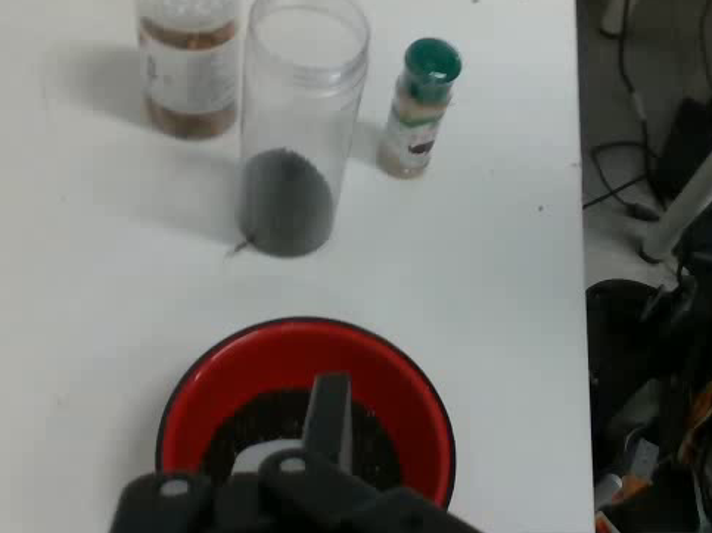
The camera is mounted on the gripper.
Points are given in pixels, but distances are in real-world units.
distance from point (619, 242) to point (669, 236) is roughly 11 cm
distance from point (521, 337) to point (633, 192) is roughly 87 cm
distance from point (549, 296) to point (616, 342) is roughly 47 cm
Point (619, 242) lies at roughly 137 cm from the camera.
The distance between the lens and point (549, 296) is 60 cm.
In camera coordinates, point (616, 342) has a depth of 104 cm.
